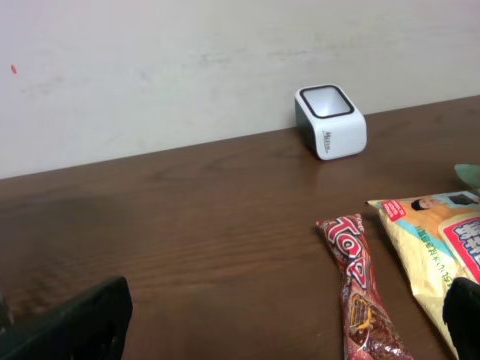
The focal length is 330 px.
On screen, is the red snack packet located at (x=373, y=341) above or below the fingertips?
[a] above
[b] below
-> [b] below
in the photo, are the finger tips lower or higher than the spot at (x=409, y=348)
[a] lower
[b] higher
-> [b] higher
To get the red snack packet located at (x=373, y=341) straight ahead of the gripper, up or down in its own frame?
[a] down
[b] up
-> [a] down
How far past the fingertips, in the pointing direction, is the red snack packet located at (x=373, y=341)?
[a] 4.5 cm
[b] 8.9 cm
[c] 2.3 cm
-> [b] 8.9 cm
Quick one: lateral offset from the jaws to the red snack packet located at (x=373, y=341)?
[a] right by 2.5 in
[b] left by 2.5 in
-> [a] right by 2.5 in
